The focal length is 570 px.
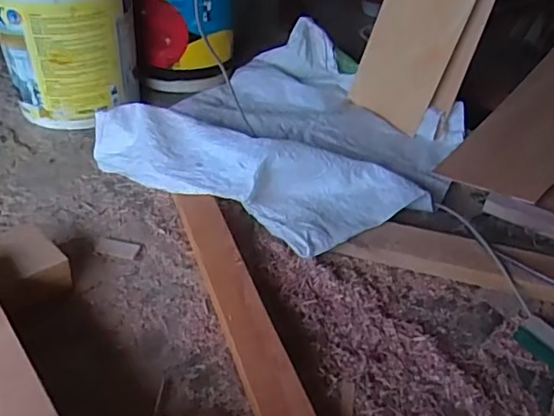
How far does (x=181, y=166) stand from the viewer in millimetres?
1022

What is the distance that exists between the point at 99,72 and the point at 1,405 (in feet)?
2.532

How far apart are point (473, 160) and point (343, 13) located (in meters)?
1.065

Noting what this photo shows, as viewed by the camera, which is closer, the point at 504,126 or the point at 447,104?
the point at 504,126

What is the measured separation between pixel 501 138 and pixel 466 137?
0.142 metres

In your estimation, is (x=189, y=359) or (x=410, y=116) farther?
(x=410, y=116)

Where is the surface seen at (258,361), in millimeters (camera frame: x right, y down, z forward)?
(-24, 194, 722)

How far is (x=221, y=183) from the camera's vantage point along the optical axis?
100.0cm

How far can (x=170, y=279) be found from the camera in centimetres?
89.3

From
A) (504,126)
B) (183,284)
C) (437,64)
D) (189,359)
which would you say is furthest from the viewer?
(437,64)

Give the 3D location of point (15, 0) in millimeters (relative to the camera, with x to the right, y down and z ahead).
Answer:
(-496, -394, 1084)

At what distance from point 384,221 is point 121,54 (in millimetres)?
662

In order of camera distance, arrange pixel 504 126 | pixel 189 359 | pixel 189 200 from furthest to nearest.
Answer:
1. pixel 504 126
2. pixel 189 200
3. pixel 189 359

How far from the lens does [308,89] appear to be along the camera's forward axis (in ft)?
4.616

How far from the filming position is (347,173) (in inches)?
40.81

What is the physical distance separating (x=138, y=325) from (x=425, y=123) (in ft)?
2.659

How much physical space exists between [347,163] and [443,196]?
0.729 feet

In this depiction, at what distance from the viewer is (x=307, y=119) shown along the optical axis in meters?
1.288

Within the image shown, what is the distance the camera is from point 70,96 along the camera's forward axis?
1.200 m

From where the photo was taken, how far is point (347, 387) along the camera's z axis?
74.0 cm

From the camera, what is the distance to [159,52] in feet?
4.419

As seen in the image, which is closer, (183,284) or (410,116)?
(183,284)

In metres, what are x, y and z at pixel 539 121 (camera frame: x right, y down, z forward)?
(0.488, -0.161, 1.064)
